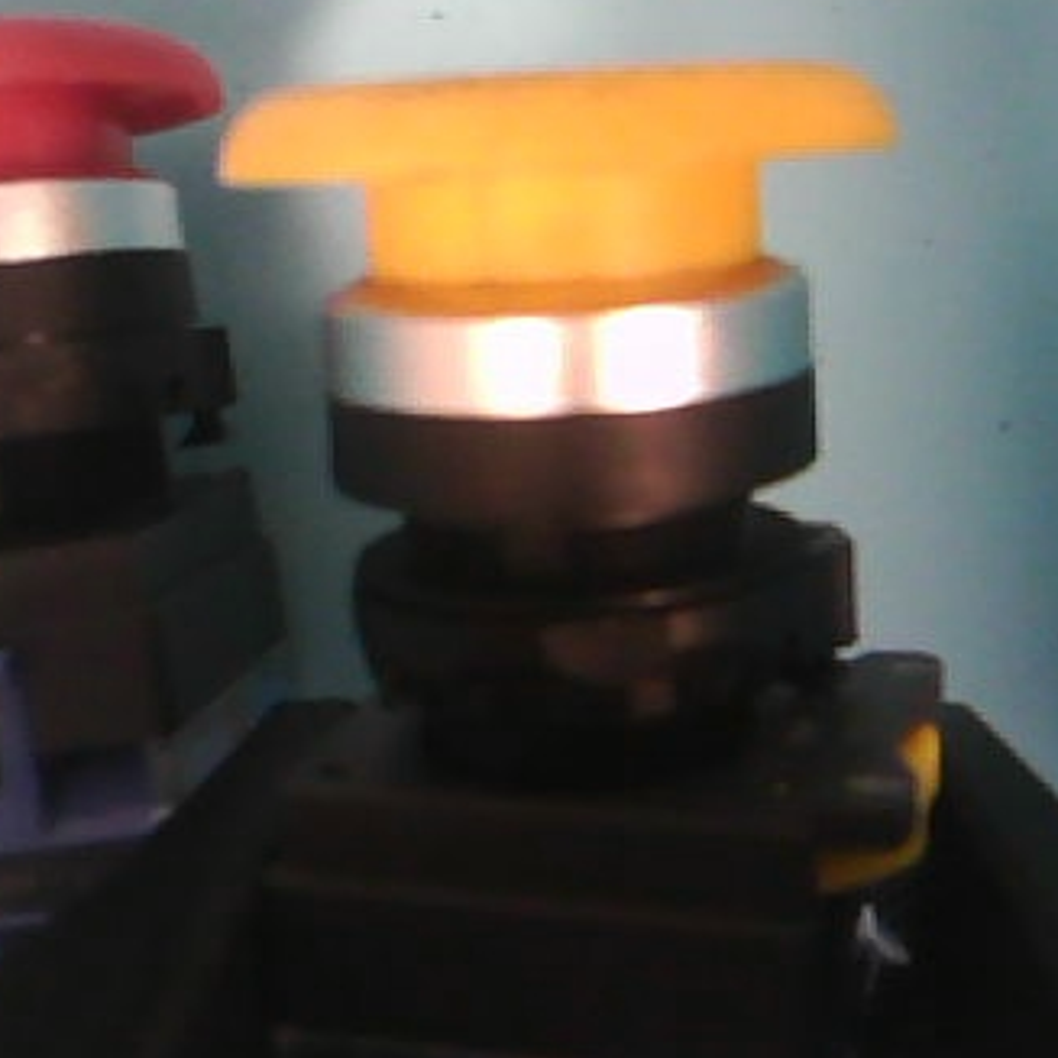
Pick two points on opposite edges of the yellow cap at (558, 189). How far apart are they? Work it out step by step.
Actual size ~ 1.2 cm
Endpoints: (553, 74), (562, 281)
Apparent size = sqrt((562 - 553)**2 + (281 - 74)**2) = 207 px
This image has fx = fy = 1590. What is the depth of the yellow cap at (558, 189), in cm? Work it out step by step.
Distance from the camera = focal length * actual size / apparent size = 1590 * 1.2 / 207 = 9.2 cm
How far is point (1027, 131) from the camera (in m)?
0.163
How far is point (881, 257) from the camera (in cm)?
16.4
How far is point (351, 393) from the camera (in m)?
0.094
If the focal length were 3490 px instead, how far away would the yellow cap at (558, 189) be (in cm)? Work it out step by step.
Distance from the camera = focal length * actual size / apparent size = 3490 * 1.2 / 207 = 20.2 cm
